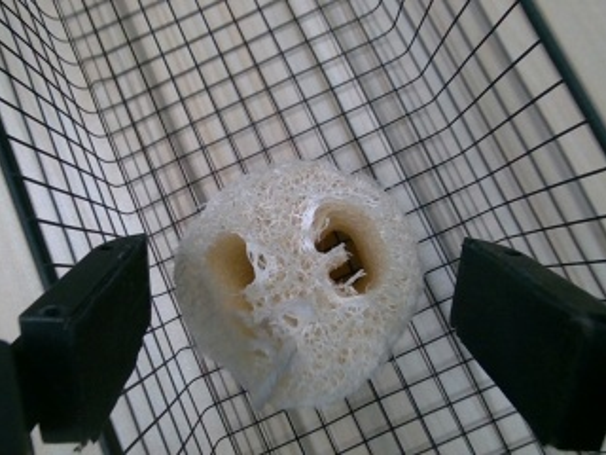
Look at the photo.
[request] Edge to edge, how wide is the loofah sponge?
1. 3.3 inches 2. 2.3 inches
[reply] 2. 2.3 inches
